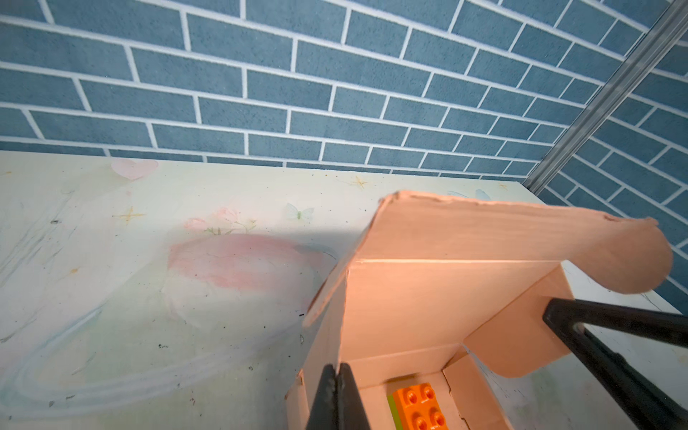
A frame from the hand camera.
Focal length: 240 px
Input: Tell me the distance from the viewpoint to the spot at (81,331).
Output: about 19.2 cm
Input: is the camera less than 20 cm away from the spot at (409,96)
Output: no
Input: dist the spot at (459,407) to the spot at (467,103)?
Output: about 45.0 cm
